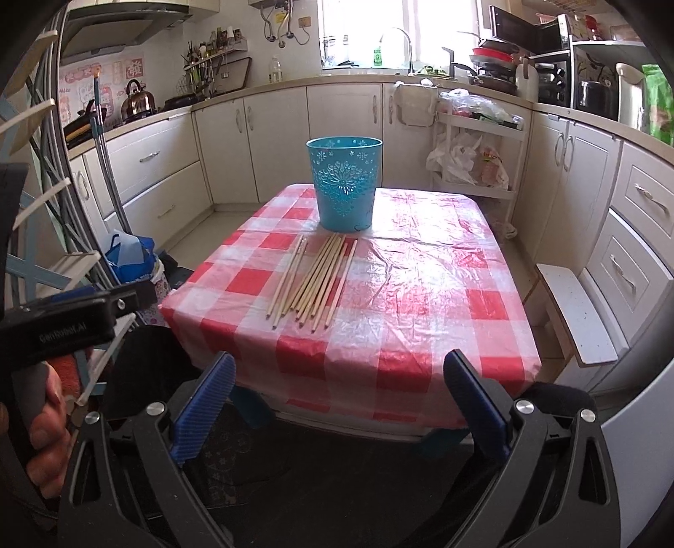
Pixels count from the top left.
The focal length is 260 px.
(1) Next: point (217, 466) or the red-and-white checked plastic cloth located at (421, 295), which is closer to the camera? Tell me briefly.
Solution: Should be the red-and-white checked plastic cloth located at (421, 295).
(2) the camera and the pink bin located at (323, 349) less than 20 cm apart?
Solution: I'd need a view that shows the pink bin, and this one doesn't.
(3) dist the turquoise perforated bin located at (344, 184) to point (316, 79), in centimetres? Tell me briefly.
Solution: The distance is about 101.3 cm.
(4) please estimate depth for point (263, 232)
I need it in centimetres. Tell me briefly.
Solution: Looks like 47.7 cm.
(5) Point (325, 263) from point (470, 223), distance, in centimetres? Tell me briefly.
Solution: Straight line: 32.0 cm.
